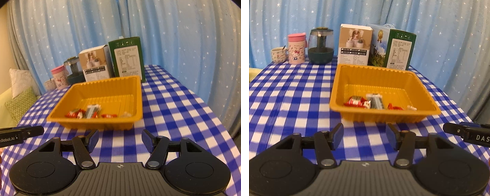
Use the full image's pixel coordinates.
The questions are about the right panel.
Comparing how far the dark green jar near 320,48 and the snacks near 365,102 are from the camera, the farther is the dark green jar.
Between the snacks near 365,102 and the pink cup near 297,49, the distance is 0.418 meters.
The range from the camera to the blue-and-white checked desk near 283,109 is 0.282 meters.
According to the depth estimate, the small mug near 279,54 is 0.464 meters from the camera.
